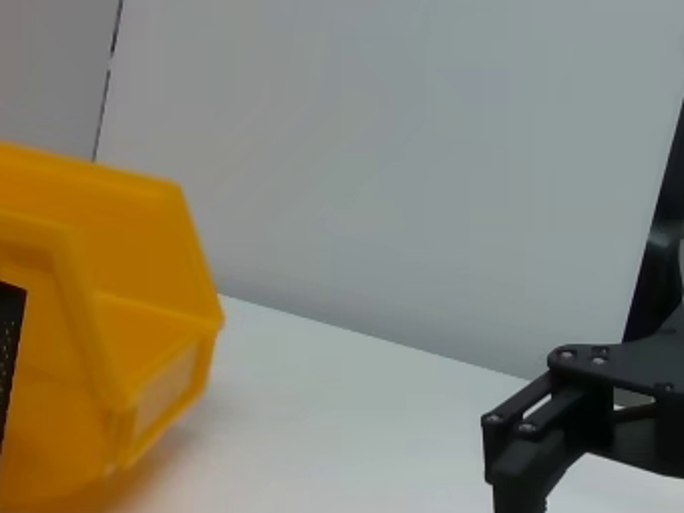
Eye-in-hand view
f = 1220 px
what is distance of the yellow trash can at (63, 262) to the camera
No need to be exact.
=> 45 cm
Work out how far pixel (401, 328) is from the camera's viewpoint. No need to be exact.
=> 88 cm
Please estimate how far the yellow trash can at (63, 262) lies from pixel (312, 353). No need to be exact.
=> 35 cm
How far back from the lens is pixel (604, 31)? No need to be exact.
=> 82 cm
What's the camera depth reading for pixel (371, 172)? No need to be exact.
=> 86 cm
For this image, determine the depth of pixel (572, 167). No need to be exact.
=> 84 cm
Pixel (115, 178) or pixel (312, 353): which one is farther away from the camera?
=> Pixel (312, 353)
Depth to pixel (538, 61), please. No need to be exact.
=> 83 cm
